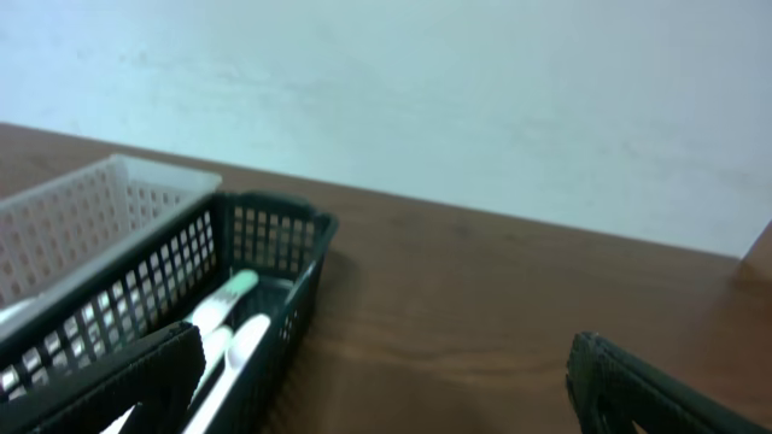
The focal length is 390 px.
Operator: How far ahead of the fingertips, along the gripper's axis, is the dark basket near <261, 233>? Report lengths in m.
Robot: About 0.264m, forward only.
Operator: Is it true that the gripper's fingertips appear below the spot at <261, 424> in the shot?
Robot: No.
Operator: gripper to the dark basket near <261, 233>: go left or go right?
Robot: From what I can see, left.
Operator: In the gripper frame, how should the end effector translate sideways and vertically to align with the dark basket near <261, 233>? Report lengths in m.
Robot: Move the gripper 0.119m left and 0.101m down.
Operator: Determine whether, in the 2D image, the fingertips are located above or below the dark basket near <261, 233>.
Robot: The fingertips appear below the dark basket near <261, 233> in the 2D image.
